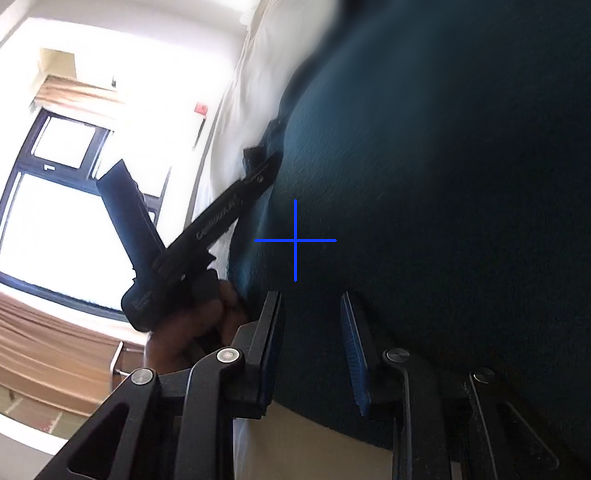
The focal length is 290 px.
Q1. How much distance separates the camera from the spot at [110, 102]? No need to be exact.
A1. approx. 226 centimetres

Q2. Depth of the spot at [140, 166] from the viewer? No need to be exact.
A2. approx. 259 centimetres

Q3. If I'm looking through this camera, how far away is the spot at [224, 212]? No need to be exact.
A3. approx. 22 centimetres

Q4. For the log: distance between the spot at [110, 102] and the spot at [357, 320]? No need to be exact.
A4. approx. 324 centimetres

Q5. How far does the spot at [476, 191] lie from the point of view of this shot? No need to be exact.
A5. approx. 8 centimetres

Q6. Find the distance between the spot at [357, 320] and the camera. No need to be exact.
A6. approx. 10 centimetres

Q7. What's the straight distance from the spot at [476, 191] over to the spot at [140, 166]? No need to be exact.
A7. approx. 310 centimetres

